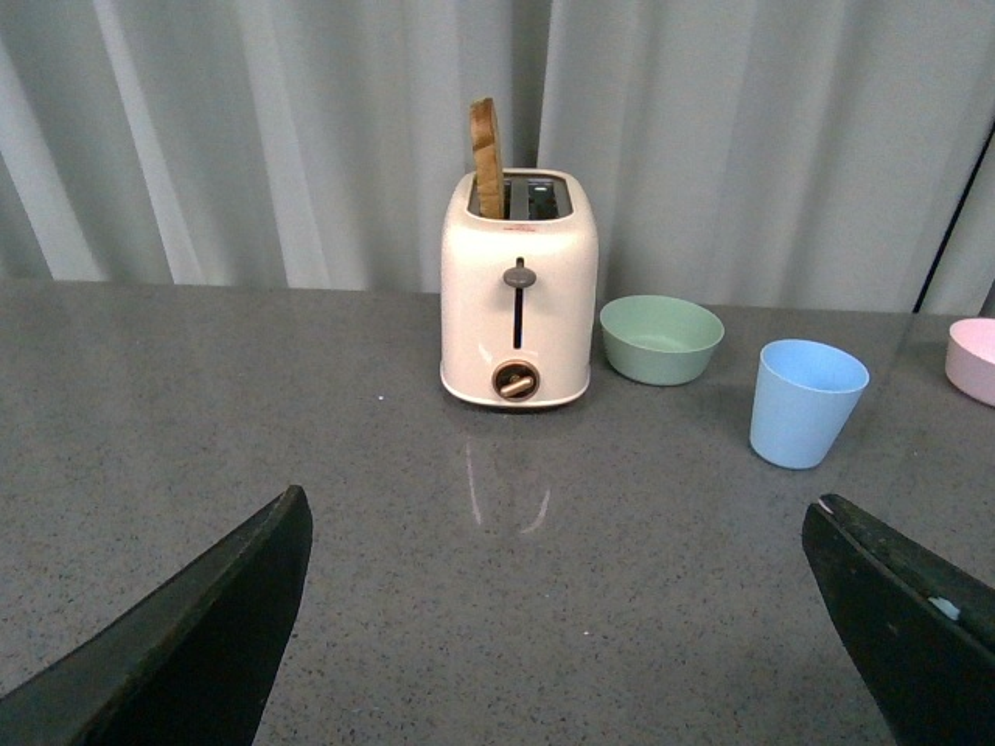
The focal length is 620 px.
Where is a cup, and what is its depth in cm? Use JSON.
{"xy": [816, 397], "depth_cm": 44.8}
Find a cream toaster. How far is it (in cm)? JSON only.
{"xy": [520, 275], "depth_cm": 45.2}
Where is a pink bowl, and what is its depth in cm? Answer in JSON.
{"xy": [972, 334], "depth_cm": 63.2}
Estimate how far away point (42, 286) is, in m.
0.78
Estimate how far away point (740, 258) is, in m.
0.74
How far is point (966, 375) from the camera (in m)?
0.59
